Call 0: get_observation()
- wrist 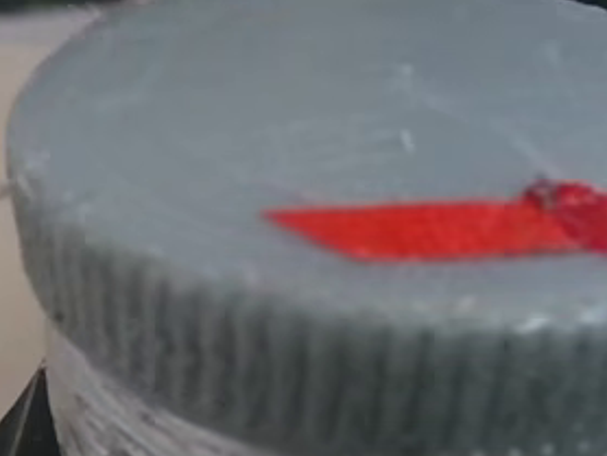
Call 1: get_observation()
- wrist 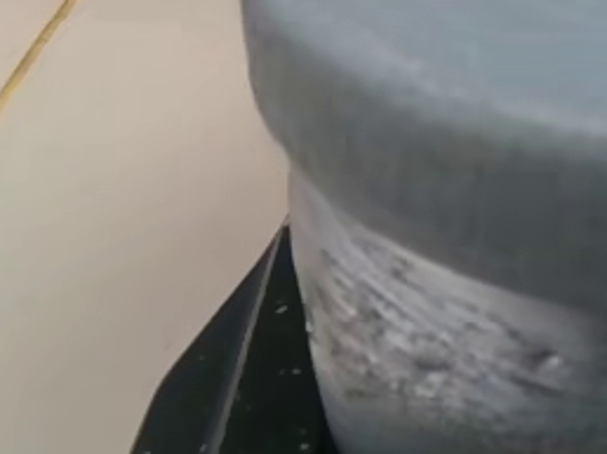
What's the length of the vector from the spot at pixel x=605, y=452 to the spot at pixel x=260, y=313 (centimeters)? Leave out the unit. 3.0
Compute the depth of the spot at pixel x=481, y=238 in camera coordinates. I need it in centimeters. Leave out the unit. 4.9
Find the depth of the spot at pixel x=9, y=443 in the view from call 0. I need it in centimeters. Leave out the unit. 6.9
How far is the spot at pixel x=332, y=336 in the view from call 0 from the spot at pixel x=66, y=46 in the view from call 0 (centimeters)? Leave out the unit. 3.1
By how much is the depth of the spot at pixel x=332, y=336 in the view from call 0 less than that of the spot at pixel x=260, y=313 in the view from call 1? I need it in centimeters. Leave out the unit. 2.5
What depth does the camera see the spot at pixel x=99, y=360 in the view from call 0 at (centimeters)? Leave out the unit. 5.2
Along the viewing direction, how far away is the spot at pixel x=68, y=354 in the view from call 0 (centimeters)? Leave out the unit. 5.5
